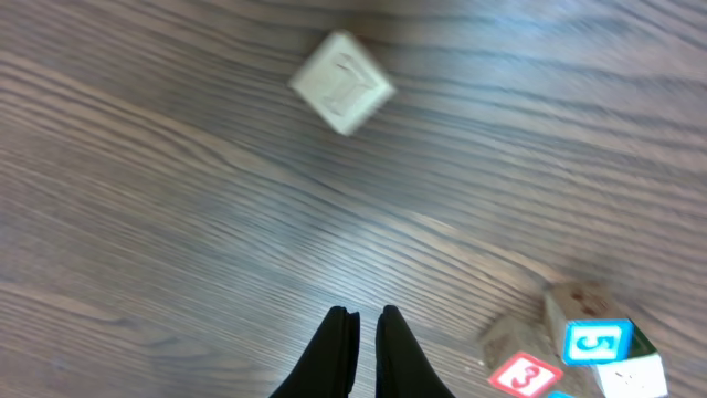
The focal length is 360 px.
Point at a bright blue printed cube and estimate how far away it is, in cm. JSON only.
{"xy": [598, 338], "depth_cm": 18.6}
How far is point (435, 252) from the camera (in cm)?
20.8
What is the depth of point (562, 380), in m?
0.217
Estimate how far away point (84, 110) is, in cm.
19.2
